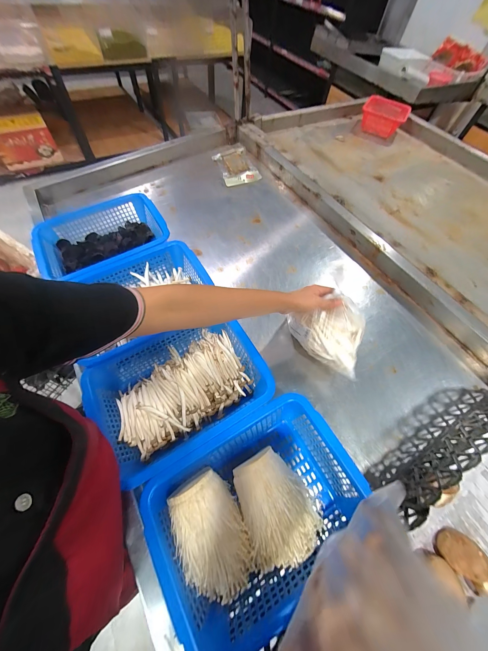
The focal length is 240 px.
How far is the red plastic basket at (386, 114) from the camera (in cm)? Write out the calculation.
Edges: (362, 106), (406, 121)
Actual span: about 20.8 cm
Apparent span = sqrt((406 - 362)^2 + (121 - 106)^2) = 46 px
Distance = focal length * actual span / apparent span = 240 * 20.8 / 46 = 108.5 cm
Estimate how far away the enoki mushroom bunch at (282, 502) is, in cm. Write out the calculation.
Edges: (263, 449), (297, 566)
Actual span: about 18.9 cm
Apparent span = sqrt((297 - 263)^2 + (566 - 449)^2) = 122 px
Distance = focal length * actual span / apparent span = 240 * 18.9 / 122 = 37.2 cm
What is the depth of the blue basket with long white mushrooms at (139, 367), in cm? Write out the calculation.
Edges: (103, 434), (249, 338)
Actual span: about 32.8 cm
Apparent span = sqrt((249 - 103)^2 + (434 - 338)^2) = 175 px
Distance = focal length * actual span / apparent span = 240 * 32.8 / 175 = 45.0 cm
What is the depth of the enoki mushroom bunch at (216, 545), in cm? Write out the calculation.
Edges: (192, 479), (231, 602)
Actual span: about 18.7 cm
Apparent span = sqrt((231 - 192)^2 + (602 - 479)^2) = 129 px
Distance = focal length * actual span / apparent span = 240 * 18.7 / 129 = 34.8 cm
